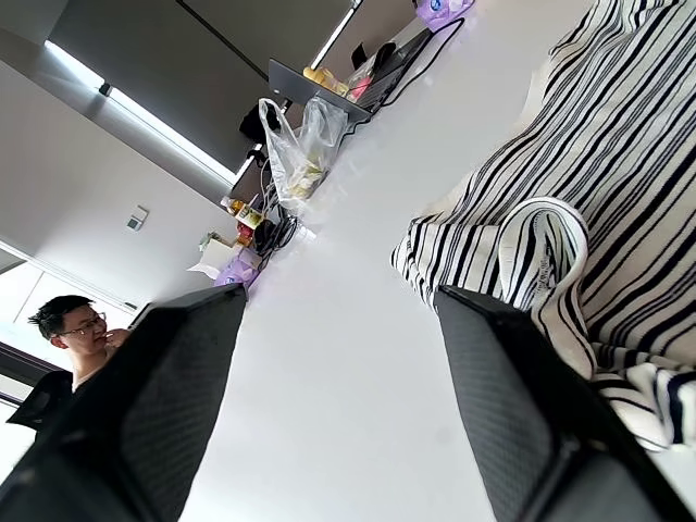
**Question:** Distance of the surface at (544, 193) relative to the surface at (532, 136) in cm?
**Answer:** 6.4 cm

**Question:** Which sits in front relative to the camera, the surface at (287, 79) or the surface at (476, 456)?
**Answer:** The surface at (476, 456)

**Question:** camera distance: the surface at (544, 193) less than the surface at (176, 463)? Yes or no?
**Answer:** No

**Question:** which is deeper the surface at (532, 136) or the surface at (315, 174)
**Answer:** The surface at (315, 174)

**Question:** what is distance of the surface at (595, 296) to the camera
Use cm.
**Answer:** 13.8 cm

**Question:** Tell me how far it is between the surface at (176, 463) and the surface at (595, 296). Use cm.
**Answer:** 15.7 cm

